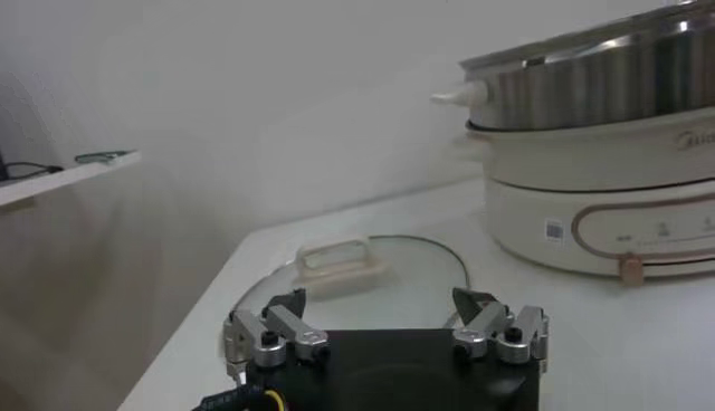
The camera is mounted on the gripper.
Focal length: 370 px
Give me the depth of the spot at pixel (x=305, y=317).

41.0 centimeters

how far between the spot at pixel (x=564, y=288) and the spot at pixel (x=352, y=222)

38.3 centimeters

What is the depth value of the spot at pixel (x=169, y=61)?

68.2 centimeters

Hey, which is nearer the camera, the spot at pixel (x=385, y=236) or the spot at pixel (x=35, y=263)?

the spot at pixel (x=385, y=236)

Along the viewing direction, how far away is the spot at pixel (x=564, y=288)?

34.7 centimeters

